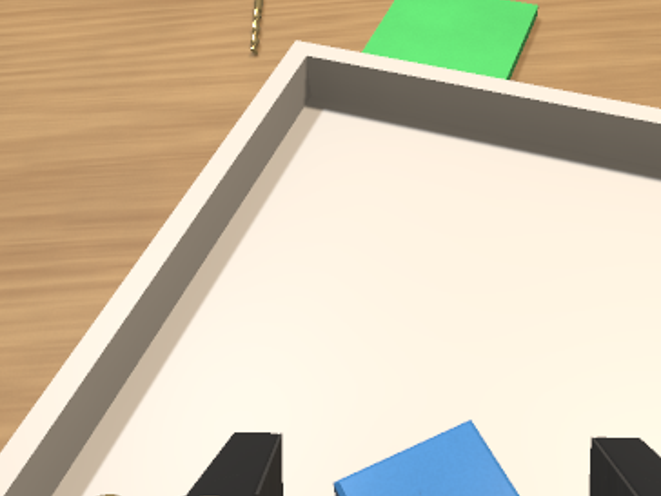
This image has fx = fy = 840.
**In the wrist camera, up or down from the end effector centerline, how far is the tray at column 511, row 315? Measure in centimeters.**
About 1.6 centimetres up.

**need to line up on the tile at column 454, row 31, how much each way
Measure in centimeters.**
The move is 1.8 centimetres right and 11.5 centimetres up.

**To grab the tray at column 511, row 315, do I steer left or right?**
Easy: right.

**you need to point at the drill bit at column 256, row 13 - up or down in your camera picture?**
Shift up.

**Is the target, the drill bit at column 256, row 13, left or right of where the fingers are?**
Going by the photo, left.

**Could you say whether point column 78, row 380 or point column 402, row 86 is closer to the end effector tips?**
point column 78, row 380

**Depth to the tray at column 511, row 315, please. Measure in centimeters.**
It's 25.1 centimetres away.

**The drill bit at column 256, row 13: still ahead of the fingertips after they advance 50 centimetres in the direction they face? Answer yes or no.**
No.

